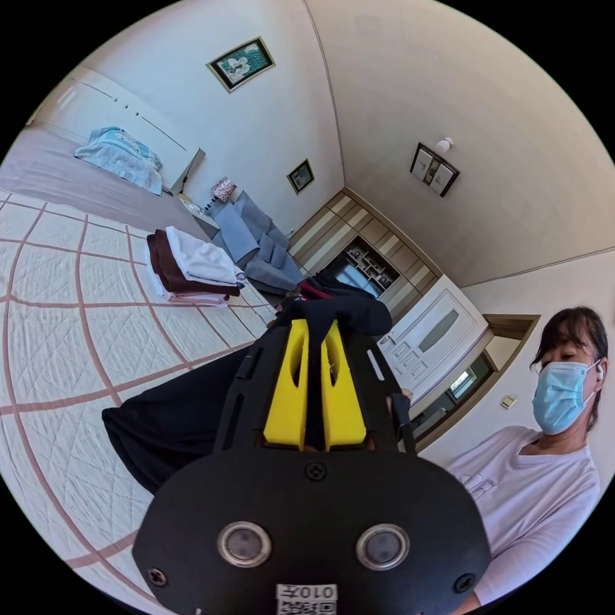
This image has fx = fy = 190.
| camera depth of the point at (429,184) | 194.5 cm |
| deeper of the point at (139,256) and the point at (438,371) | the point at (438,371) |
| far object the point at (277,491) vs the point at (221,294) | the point at (221,294) |
| camera range to the point at (281,442) | 5.7 cm |
| the point at (281,269) camera distance | 365.6 cm |
| distance the point at (277,491) to the point at (281,442) | 2.0 cm |
| the point at (221,294) to the point at (429,184) straight line | 277.9 cm |
| estimated 3D distance, the point at (139,256) to the point at (281,269) | 324.2 cm |
